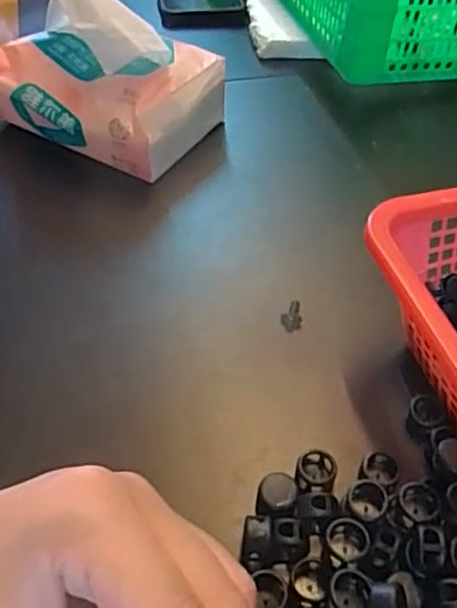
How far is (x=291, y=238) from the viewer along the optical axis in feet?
1.272

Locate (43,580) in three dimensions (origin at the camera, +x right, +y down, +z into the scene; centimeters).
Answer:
(-4.7, 7.0, 17.2)

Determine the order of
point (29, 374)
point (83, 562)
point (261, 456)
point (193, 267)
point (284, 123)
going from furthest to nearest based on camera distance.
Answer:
point (284, 123) > point (193, 267) > point (29, 374) > point (261, 456) > point (83, 562)

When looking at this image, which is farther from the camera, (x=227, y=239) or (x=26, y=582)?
(x=227, y=239)

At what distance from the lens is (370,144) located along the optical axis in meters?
0.455

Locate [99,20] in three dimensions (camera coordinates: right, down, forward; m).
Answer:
(-0.077, -0.171, 0.378)

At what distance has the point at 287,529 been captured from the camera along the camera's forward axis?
0.254m

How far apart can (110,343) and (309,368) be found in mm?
103

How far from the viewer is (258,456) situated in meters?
0.291

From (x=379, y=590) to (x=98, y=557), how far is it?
114mm

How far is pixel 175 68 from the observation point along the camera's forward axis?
40.9 cm

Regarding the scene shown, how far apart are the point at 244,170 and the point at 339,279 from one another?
0.120 meters

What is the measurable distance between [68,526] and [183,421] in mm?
133

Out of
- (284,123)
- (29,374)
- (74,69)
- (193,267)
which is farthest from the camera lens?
(284,123)

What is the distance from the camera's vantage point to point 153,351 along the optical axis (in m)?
0.332

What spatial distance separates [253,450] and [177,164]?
0.704 ft

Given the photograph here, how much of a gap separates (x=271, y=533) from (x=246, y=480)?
34mm

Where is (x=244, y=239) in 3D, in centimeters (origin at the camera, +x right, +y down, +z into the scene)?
(1.0, -4.0, 38.7)

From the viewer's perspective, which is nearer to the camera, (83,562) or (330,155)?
(83,562)

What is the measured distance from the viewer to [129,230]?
394 mm

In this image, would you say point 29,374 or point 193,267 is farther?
point 193,267

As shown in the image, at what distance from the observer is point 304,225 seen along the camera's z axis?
0.395m

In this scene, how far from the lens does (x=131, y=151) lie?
40.2 centimetres
